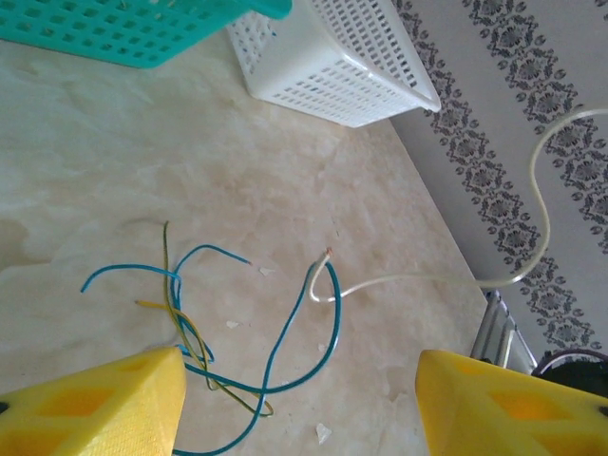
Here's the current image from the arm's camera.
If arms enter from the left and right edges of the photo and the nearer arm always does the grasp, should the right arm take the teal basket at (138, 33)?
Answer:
no
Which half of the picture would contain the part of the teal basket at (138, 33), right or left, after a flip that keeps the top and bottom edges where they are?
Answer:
right
